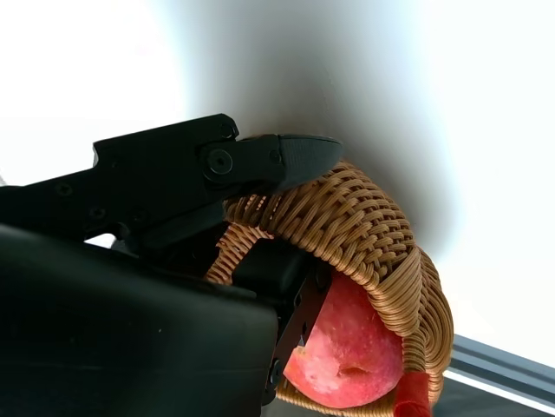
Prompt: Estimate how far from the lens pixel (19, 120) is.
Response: 25.2 cm

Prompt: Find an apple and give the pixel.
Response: (352, 353)

